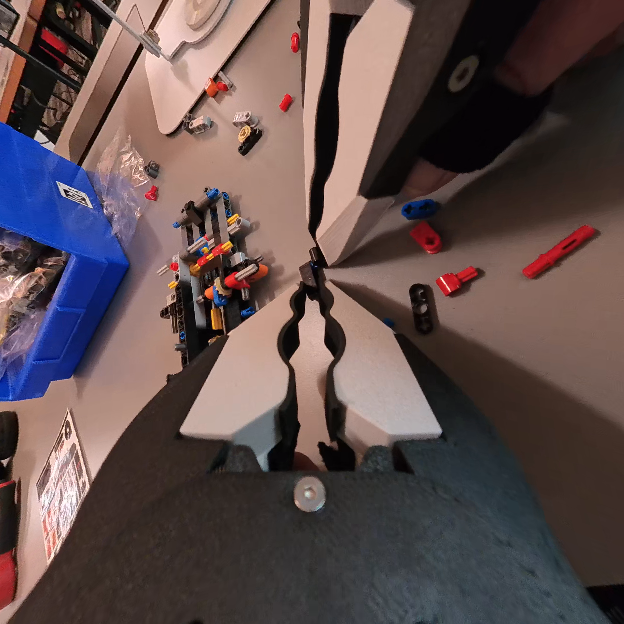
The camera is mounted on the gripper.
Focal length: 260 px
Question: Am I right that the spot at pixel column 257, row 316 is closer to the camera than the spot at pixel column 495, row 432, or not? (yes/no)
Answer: No

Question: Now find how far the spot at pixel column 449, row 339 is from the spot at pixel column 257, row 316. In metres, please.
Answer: Approximately 0.084 meters

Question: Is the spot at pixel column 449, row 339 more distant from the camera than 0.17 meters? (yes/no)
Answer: No

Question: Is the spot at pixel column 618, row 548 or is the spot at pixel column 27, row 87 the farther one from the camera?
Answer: The spot at pixel column 27, row 87

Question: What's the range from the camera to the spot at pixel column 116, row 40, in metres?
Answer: Approximately 0.398 meters

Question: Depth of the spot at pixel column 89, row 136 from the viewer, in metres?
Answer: Approximately 0.415 meters

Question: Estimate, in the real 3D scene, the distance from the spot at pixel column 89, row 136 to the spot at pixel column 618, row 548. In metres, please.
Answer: Approximately 0.663 meters

